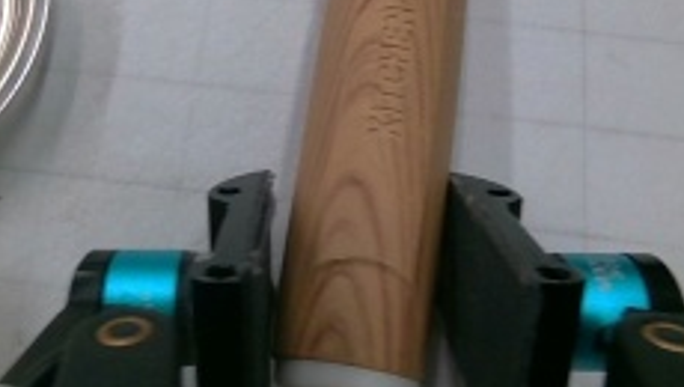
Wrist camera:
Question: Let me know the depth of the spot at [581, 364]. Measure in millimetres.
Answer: Approx. 77 mm.

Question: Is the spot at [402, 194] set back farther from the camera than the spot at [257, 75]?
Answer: No.

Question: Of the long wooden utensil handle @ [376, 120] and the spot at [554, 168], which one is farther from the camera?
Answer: The spot at [554, 168].

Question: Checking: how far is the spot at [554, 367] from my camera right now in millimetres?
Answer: Approx. 71 mm.

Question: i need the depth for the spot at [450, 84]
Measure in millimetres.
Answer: Approx. 103 mm.

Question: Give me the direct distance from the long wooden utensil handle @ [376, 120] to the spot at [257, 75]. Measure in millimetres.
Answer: Approx. 34 mm.

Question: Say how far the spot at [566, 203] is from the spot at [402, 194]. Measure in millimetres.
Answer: Approx. 47 mm.

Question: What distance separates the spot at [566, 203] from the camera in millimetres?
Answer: Approx. 117 mm.

